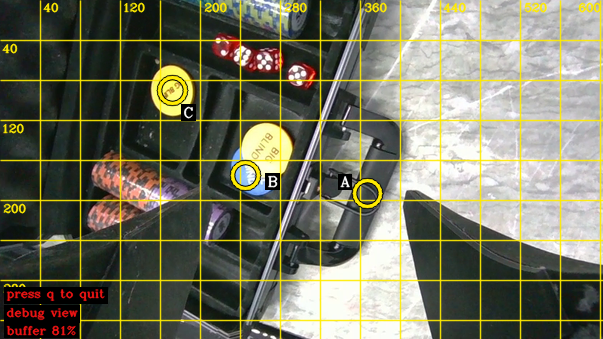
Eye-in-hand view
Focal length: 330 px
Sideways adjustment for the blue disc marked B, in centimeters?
Left by 6.2 cm
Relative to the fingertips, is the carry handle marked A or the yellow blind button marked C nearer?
The carry handle
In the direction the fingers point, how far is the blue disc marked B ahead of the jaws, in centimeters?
About 10.0 cm
